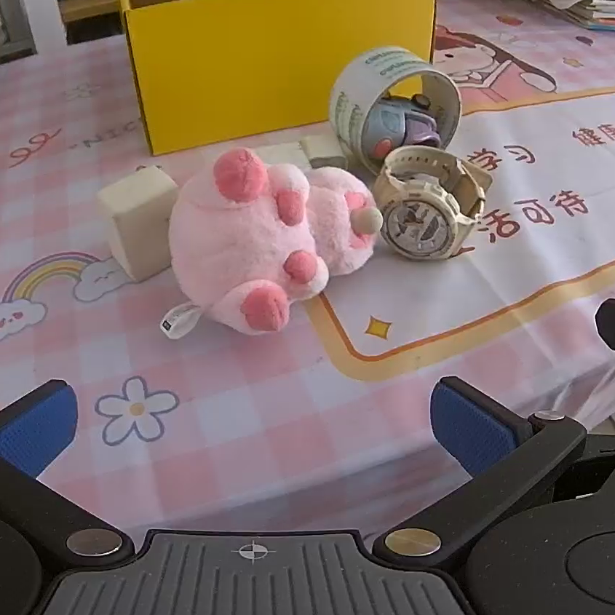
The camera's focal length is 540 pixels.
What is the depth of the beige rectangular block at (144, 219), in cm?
30.9
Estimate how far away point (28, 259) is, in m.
0.330
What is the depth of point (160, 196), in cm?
28.7
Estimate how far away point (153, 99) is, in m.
0.373
